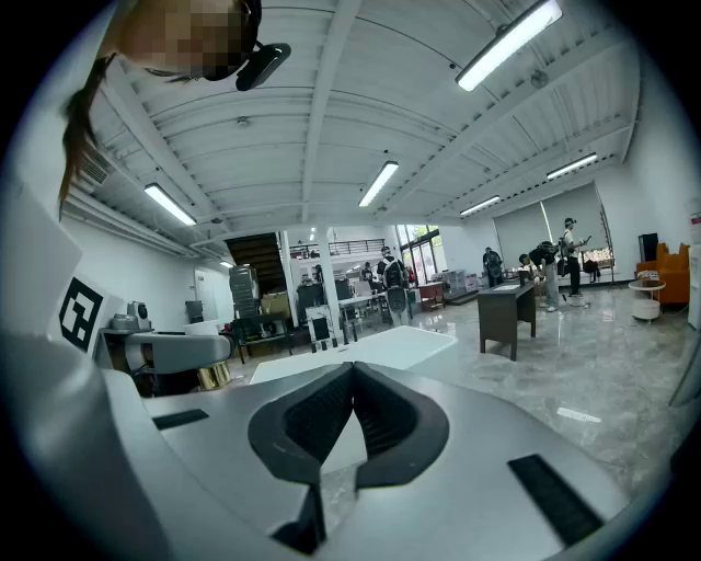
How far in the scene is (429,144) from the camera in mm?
1912

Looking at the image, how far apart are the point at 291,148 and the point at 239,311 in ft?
10.974

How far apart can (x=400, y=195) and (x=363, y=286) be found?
261.9 cm

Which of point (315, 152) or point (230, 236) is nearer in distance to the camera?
point (315, 152)

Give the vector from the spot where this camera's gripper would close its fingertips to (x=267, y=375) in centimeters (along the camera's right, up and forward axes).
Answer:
(-62.5, -63.2, 92.4)

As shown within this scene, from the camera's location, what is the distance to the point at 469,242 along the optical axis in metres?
4.863

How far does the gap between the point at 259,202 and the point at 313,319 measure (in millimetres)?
2519

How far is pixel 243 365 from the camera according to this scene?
2.577 meters

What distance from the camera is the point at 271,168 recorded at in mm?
1984

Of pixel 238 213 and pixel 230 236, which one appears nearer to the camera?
pixel 238 213

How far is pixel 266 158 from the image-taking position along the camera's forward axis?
1.778 m

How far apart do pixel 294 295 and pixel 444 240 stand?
17.196 feet

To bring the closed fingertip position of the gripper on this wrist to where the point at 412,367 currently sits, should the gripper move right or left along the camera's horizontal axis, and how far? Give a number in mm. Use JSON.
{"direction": "right", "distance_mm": 352}

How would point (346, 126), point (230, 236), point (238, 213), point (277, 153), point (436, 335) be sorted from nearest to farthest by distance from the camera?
point (436, 335)
point (346, 126)
point (277, 153)
point (238, 213)
point (230, 236)

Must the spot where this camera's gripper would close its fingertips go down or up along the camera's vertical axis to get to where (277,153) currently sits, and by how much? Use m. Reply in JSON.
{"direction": "up", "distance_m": 1.734}

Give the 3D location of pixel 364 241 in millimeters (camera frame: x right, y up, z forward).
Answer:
(346, 1446, 5957)

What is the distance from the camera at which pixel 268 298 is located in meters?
3.460

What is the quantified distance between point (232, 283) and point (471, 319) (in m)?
5.287

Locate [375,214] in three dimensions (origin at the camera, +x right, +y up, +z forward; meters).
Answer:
(0.551, 1.810, 4.282)

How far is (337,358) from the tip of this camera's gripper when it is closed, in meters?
1.281

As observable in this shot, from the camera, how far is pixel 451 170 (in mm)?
2583

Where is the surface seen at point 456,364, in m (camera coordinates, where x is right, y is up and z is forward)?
(0.760, -0.624, 1.054)

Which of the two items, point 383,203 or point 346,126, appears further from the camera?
point 383,203

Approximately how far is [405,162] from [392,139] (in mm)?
617

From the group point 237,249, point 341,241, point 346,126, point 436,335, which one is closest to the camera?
point 436,335

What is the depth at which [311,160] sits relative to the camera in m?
1.815

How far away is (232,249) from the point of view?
3734 mm
